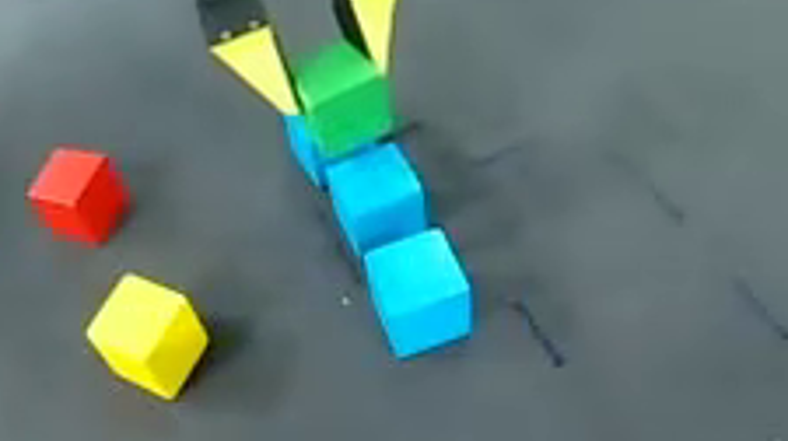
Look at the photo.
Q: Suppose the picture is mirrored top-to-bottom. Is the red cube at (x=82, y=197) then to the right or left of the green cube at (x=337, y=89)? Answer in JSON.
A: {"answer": "left"}
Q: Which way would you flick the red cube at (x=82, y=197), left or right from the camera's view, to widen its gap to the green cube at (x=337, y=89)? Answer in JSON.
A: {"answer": "left"}
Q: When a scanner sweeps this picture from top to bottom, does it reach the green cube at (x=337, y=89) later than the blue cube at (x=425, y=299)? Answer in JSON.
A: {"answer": "no"}
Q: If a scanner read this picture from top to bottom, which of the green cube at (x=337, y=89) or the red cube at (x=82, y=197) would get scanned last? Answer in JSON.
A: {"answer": "the red cube"}
